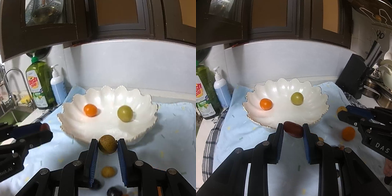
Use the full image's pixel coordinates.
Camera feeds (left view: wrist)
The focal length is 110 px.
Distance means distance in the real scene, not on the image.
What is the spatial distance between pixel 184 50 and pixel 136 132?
0.33 m

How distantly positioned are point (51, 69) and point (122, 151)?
0.49m

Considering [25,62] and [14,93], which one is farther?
[14,93]

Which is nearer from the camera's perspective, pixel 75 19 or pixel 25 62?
pixel 75 19

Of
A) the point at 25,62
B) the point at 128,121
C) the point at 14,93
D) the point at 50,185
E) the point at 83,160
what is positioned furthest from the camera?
the point at 14,93

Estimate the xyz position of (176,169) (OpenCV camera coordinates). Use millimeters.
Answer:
(167, 148, 156)

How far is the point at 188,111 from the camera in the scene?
28.6 cm

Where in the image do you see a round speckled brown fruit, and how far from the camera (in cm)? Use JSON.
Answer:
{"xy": [107, 144], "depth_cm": 11.2}

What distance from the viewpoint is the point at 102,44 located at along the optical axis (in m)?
0.38

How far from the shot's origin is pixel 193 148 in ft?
0.62

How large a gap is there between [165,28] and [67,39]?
0.37 meters

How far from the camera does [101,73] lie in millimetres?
438

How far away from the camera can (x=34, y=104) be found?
1.773 feet

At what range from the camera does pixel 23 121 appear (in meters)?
0.42

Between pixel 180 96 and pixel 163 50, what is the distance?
0.19 meters

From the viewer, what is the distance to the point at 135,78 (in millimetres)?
398

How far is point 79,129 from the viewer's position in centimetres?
31.7

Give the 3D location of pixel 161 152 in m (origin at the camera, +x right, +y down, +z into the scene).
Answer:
(0.150, 0.125, 0.210)
